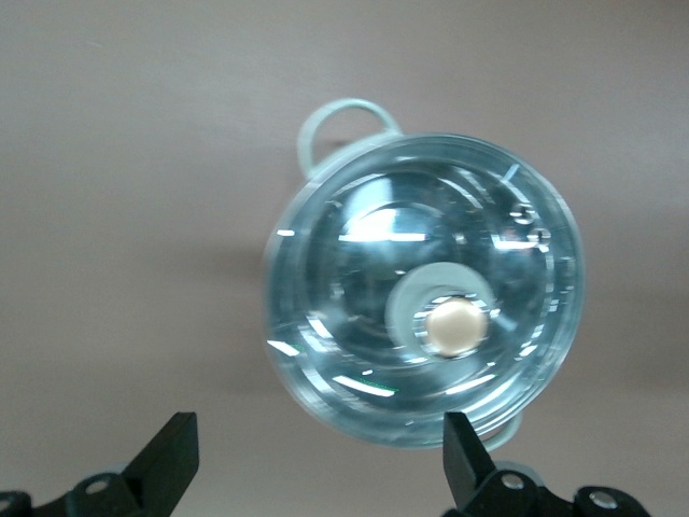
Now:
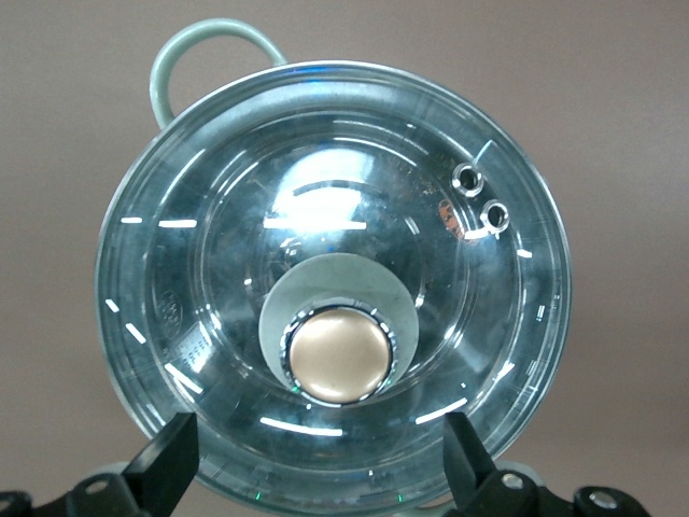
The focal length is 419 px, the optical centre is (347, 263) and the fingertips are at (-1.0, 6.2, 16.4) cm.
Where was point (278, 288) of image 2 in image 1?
[407, 285]
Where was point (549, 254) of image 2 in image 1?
[568, 250]
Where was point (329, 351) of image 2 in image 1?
[454, 324]
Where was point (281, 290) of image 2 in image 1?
[409, 286]
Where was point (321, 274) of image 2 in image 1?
[433, 276]
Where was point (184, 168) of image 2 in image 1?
[328, 200]
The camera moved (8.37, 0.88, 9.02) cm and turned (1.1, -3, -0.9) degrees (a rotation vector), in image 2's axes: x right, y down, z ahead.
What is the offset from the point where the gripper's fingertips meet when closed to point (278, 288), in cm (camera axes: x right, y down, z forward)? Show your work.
In image 1: (407, 285)
Lens distortion: small
Corrected for the turn = (407, 285) rotated by (-1.1, 3, 0.9) degrees = (429, 294)
Parallax in x = 429 - 278 = 151 px
Pixels from centre = 429 - 347 = 82 px
Depth = (focal length · move right - pixels from centre · move ahead) / parallax = (419 · 8.37 - 82 · 9.02) / 151 = (3507.03 - 739.64) / 151 = 2767.39 / 151 = 18.3 cm
Right of the camera = (x - centre x) · depth / focal length = (278 - 347) · 18.3 / 419 = -3.0 cm
Down from the camera = (y - centre y) · depth / focal length = (288 - 263) · 18.3 / 419 = 1.1 cm
From the fingertips = (right, down, depth) - fingertips = (-3.0, 1.1, 18.3) - (-1.0, 6.2, 16.4) = (-2.0, -5.1, 1.9) cm
Would the fingertips close on that exact spot? no
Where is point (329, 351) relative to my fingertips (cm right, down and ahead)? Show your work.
In image 1: (454, 324)
Lens distortion: small
Corrected for the turn = (454, 324) rotated by (-1.1, 3, 0.9) degrees = (477, 335)
Parallax in x = 477 - 329 = 148 px
Pixels from centre = 477 - 347 = 130 px
Depth = (focal length · move right - pixels from centre · move ahead) / parallax = (419 · 8.37 - 130 · 9.02) / 148 = (3507.03 - 1172.6) / 148 = 2334.43 / 148 = 15.8 cm
Right of the camera = (x - centre x) · depth / focal length = (329 - 347) · 15.8 / 419 = -0.7 cm
Down from the camera = (y - centre y) · depth / focal length = (351 - 263) · 15.8 / 419 = 3.3 cm
From the fingertips = (right, down, depth) - fingertips = (-0.7, 3.3, 15.8) - (-1.0, 6.2, 16.4) = (0.3, -2.9, -0.6) cm
Would the fingertips close on that exact spot? no
